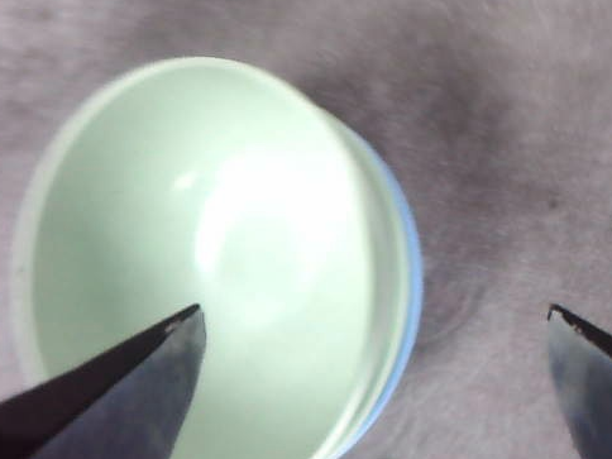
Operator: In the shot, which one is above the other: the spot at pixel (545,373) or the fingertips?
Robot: The fingertips.
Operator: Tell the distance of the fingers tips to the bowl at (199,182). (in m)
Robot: 0.132 m.
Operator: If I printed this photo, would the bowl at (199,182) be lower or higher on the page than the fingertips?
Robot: Higher.
